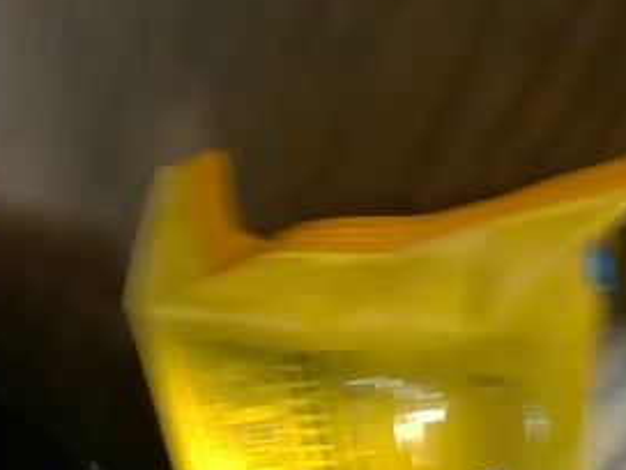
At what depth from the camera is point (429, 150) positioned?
9.3 centimetres

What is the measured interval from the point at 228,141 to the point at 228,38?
0.047ft

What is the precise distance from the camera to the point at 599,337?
9.1 centimetres

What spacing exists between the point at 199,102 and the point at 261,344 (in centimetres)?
4.0

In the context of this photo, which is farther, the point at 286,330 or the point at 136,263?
the point at 136,263

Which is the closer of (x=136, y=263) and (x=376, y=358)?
(x=376, y=358)

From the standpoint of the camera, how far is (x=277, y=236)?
4.31 inches

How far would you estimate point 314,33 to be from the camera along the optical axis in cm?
9.5

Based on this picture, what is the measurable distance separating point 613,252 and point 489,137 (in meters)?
0.021

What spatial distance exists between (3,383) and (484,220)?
10.9 cm

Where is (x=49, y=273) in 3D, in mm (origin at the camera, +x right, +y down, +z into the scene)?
(-44, 7, 137)

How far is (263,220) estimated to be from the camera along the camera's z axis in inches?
4.32

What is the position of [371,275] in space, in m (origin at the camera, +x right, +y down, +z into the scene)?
(0.007, 0.004, 0.082)

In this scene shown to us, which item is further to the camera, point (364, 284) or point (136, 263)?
point (136, 263)

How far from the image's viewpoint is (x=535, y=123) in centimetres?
8.6

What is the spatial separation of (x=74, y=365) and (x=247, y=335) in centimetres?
7.0

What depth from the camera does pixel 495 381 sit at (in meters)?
0.075

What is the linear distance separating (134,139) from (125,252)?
0.020 meters

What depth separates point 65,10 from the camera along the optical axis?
0.371 ft

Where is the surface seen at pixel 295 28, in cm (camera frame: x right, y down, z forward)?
(-0.2, -2.6, 9.7)

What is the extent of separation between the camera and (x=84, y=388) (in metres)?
0.144
